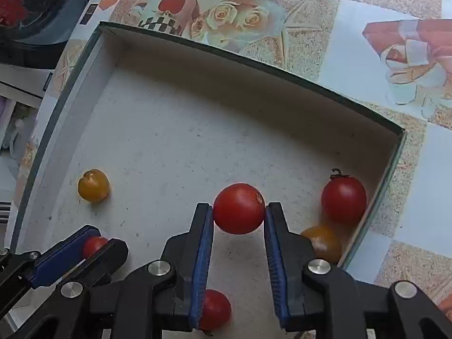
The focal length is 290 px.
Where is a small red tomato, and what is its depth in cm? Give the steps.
Location: (239, 204)
Opposite edges: (238, 183), (238, 233)
Size in the image = 233 - 183 = 50 px
Real size ≈ 2.2 cm
Distance = focal length * real size / size in the image = 290 * 2.2 / 50 = 12.8 cm
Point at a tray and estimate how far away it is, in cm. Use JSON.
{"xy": [177, 118], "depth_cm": 18.0}
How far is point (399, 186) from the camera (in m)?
0.13
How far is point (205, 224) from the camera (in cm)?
10.3
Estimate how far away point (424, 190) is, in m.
0.12
